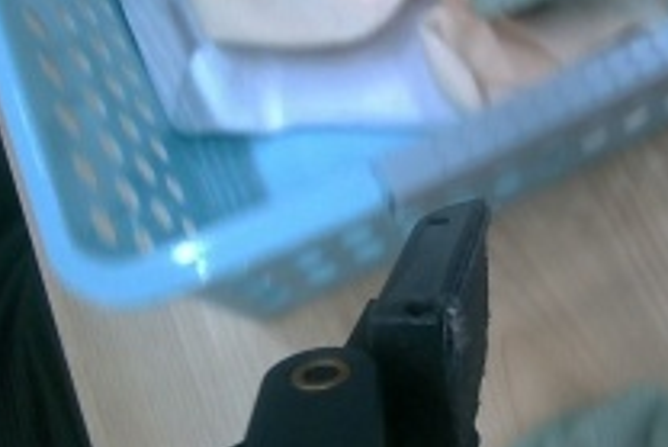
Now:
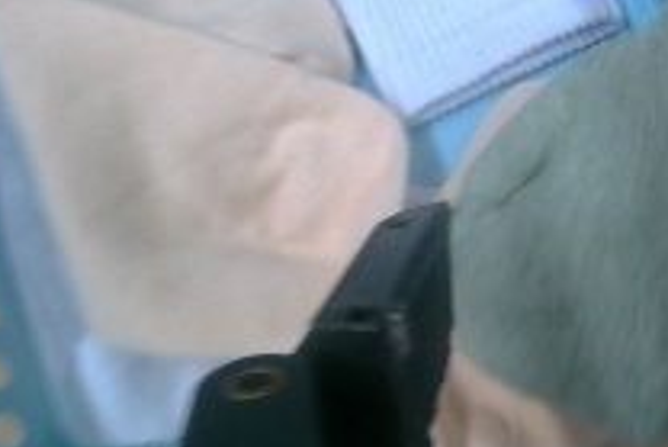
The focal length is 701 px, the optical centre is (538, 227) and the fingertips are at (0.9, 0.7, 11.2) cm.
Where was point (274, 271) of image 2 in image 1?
[332, 11]
